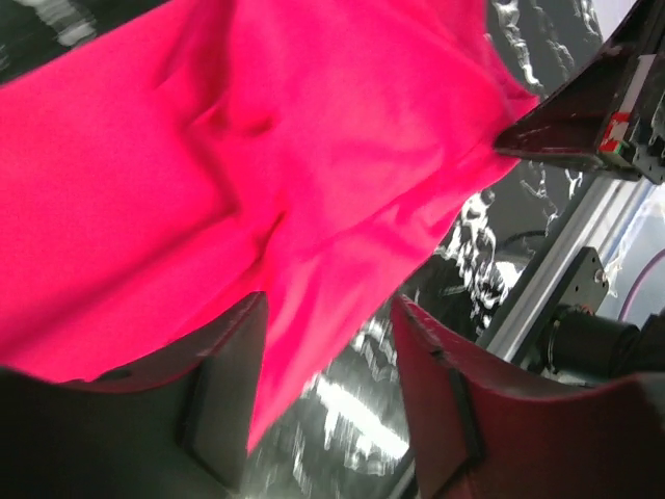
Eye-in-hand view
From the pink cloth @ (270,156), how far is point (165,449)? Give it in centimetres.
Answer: 17.0 centimetres
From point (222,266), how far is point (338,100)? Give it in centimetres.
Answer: 11.2 centimetres
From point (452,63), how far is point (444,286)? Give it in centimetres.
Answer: 15.8 centimetres
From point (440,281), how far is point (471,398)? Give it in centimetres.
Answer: 25.5 centimetres
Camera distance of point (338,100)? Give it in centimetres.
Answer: 22.7 centimetres
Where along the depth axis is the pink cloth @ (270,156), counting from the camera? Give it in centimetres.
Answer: 21.1 centimetres
